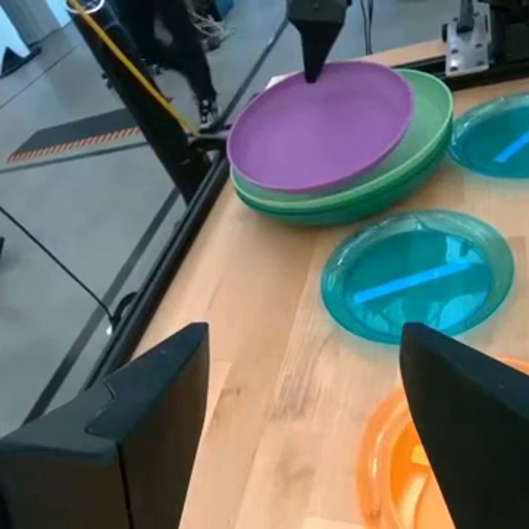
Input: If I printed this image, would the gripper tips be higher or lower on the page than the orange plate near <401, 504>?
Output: higher
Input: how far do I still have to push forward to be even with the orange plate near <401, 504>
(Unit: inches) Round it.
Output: about 5 inches
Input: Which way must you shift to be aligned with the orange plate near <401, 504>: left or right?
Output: right
